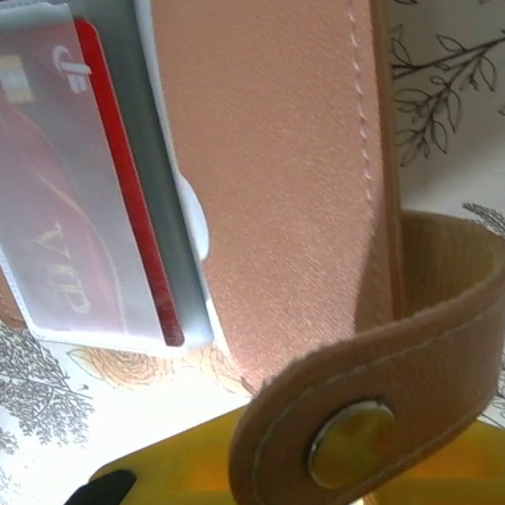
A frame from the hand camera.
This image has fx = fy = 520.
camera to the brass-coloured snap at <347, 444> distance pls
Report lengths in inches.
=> 2.2 inches
